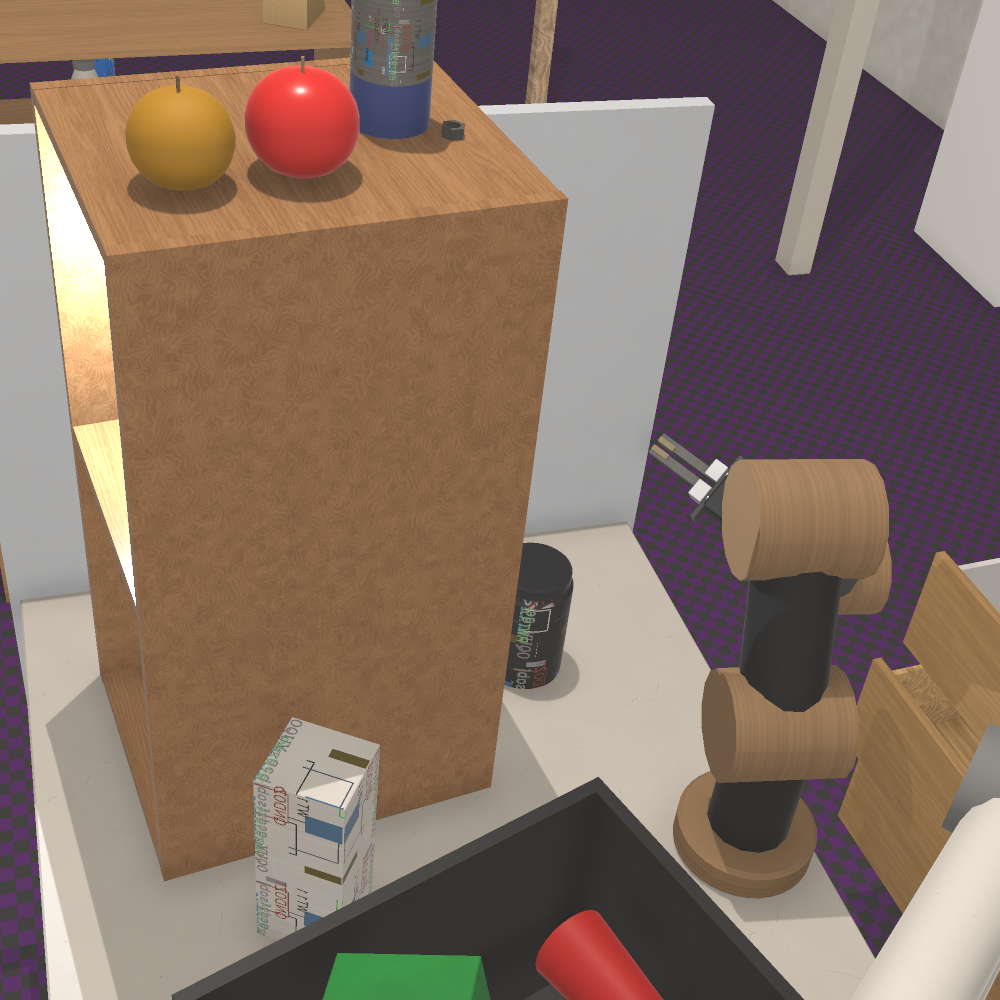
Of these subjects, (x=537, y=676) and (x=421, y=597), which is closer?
(x=421, y=597)

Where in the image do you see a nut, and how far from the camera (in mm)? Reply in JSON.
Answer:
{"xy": [453, 130], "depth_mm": 1041}

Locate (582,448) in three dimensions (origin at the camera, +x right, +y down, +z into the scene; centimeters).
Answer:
(9.4, -5.9, 162.3)

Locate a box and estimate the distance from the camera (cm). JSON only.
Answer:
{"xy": [313, 826], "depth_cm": 111.4}

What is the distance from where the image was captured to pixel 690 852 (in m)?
1.308

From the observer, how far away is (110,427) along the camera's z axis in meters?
1.244

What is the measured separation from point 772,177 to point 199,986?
11.101 ft

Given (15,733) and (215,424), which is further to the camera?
(15,733)

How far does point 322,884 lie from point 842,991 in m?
0.462

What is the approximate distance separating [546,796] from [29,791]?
1.052 metres

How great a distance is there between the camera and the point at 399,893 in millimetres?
1072

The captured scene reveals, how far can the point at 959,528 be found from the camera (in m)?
2.810

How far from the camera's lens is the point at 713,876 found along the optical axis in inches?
51.04

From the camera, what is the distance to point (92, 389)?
1225 millimetres

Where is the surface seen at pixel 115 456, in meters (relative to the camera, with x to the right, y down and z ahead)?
(-0.327, -0.037, 1.213)

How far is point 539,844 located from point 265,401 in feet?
1.422

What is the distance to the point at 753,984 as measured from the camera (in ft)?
3.476

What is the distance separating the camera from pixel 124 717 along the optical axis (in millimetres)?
1389

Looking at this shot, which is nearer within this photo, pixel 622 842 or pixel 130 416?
pixel 130 416
